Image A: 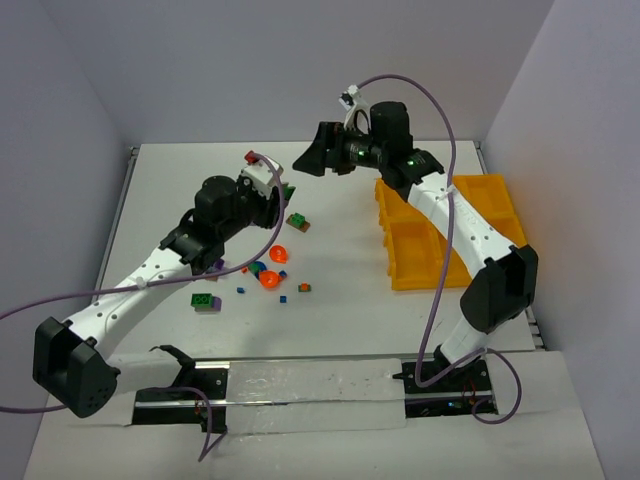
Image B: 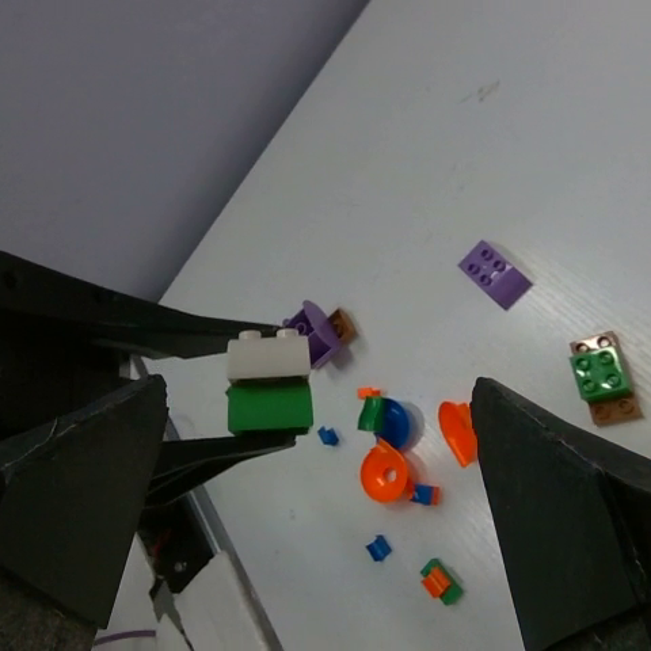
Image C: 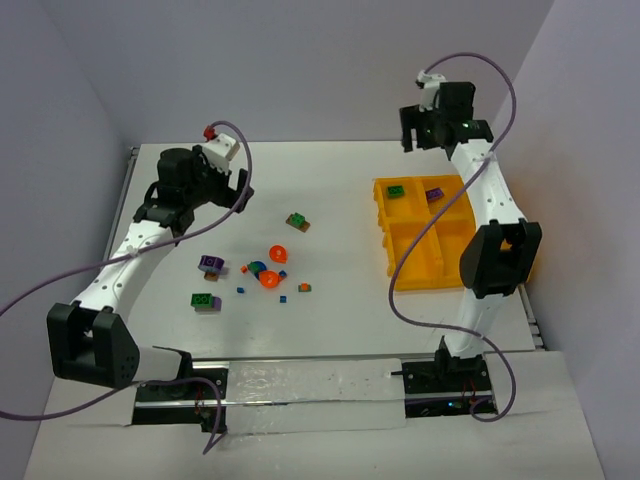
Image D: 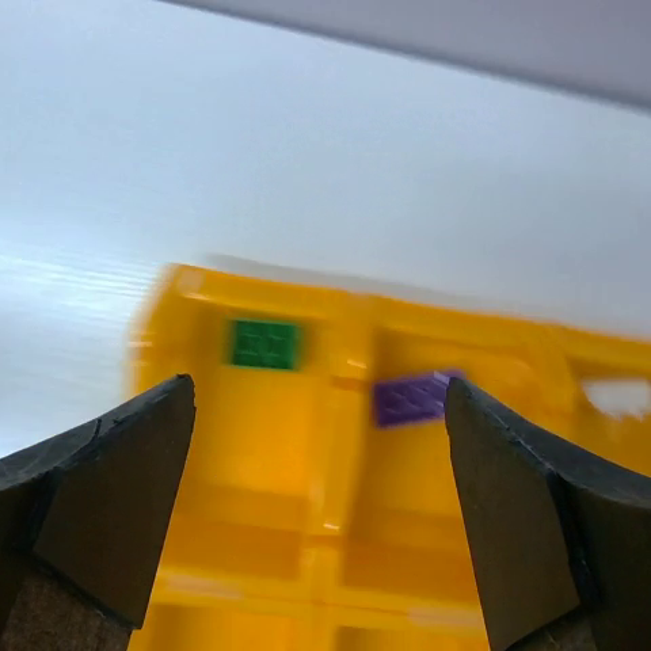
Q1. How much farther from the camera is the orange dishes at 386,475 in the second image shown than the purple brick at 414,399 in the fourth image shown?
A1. 0.114 meters

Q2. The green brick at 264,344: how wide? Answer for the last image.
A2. 0.031 meters

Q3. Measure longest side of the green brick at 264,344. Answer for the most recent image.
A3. 0.046 meters

